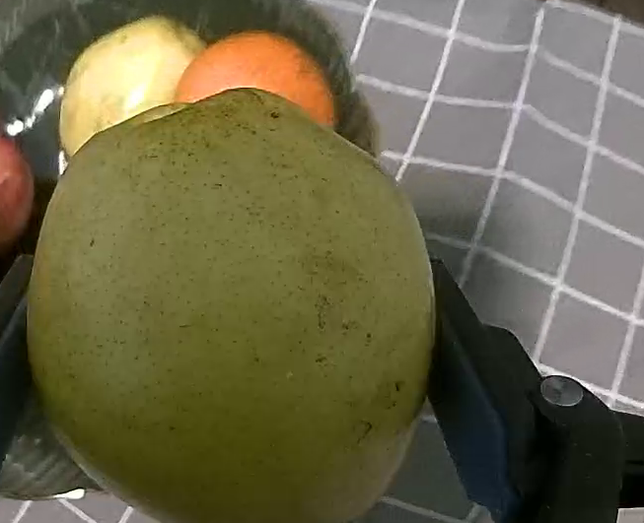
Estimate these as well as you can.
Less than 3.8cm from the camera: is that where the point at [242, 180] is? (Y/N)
N
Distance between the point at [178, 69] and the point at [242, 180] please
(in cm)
approximately 14.8cm
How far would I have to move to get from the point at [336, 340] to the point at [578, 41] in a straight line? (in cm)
approximately 23.0cm
